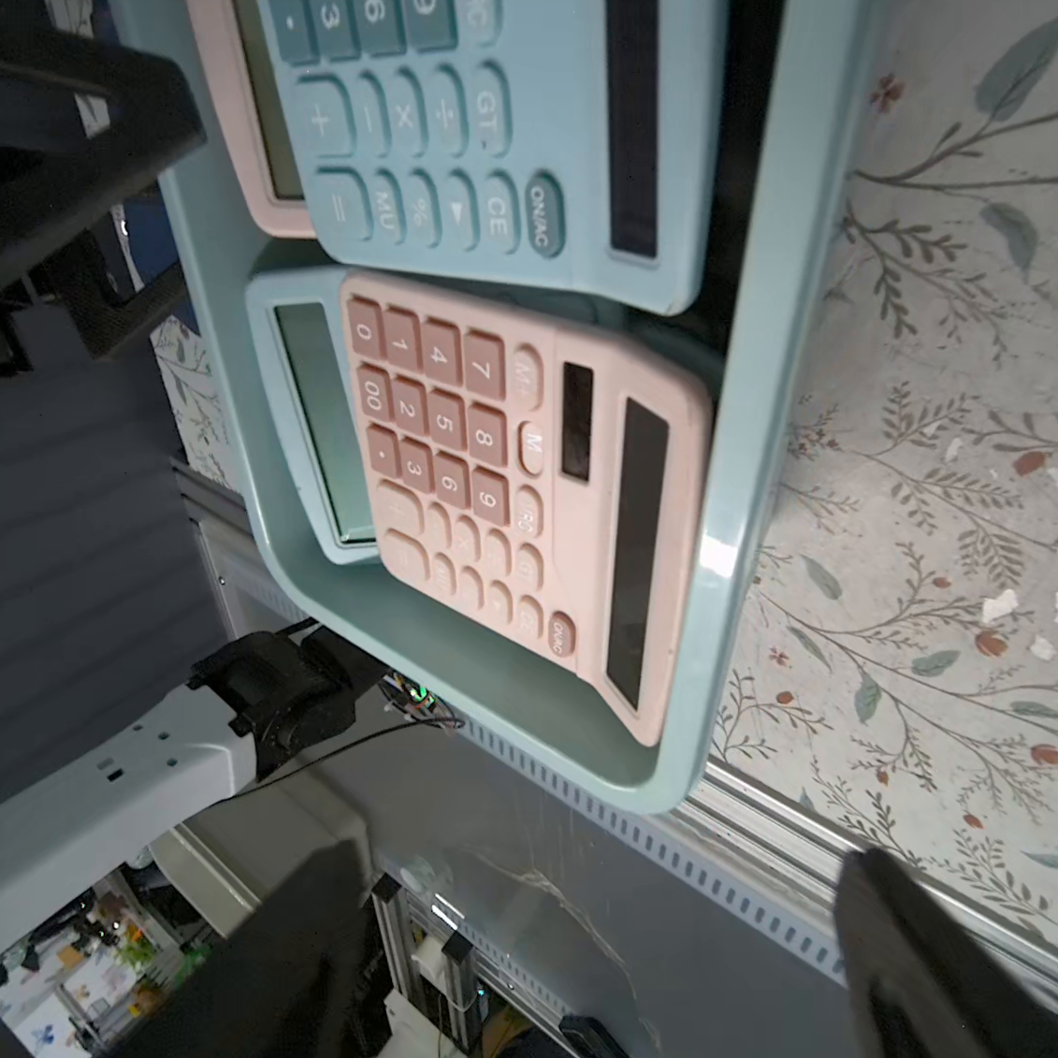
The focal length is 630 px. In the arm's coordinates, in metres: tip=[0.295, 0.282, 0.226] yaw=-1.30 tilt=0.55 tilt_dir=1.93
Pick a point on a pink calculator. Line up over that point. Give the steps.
Pink calculator: pixel (514, 476)
Where the gripper would land: (893, 416)
Error right in the image ~ -0.098 m
Error up in the image ~ 0.000 m
Image right, in the arm's axes = (cos(yaw), sin(yaw)) = (cos(-1.30), sin(-1.30)) = (0.267, -0.964)
Image up, in the arm's axes = (-sin(yaw), cos(yaw)) = (0.964, 0.267)
Move = error right * image right + error up * image up = -0.098 * (0.267, -0.964) + 0.000 * (0.964, 0.267) = (-0.026, 0.094) m
Goal = tip + move = (0.295, 0.282) + (-0.026, 0.094) = (0.269, 0.376) m
Length of the move = sqrt((-0.026)**2 + 0.094**2) = 0.098 m
Lined up already (within 0.02 m)? 0.098 >= 0.02, so no
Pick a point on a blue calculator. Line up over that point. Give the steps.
Blue calculator: pixel (474, 115)
Where the gripper would land: (893, 416)
Error right in the image ~ -0.101 m
Error up in the image ~ 0.096 m
Image right, in the arm's axes = (cos(yaw), sin(yaw)) = (cos(-1.30), sin(-1.30)) = (0.267, -0.964)
Image up, in the arm's axes = (-sin(yaw), cos(yaw)) = (0.964, 0.267)
Move = error right * image right + error up * image up = -0.101 * (0.267, -0.964) + 0.096 * (0.964, 0.267) = (0.066, 0.123) m
Goal = tip + move = (0.295, 0.282) + (0.066, 0.123) = (0.361, 0.405) m
Length of the move = sqrt(0.066**2 + 0.123**2) = 0.140 m
Lined up already (within 0.02 m)? 0.140 >= 0.02, so no
